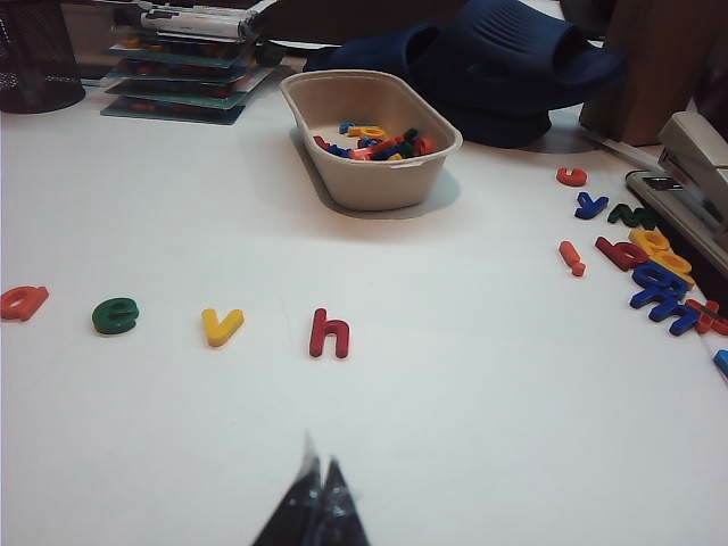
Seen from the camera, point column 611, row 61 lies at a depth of 0.449m.
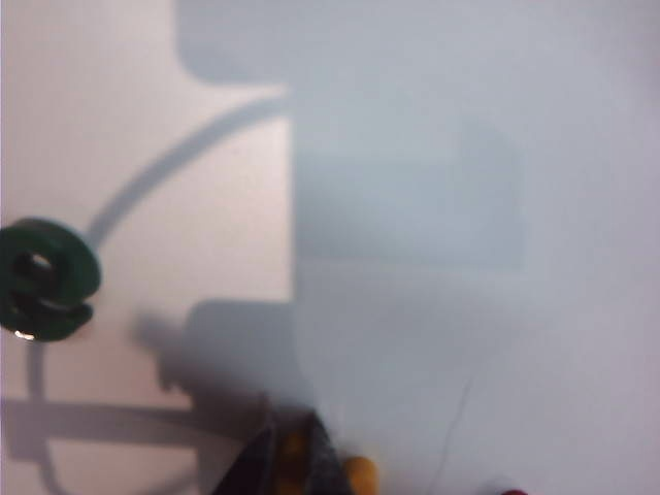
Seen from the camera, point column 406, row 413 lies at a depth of 0.099m.
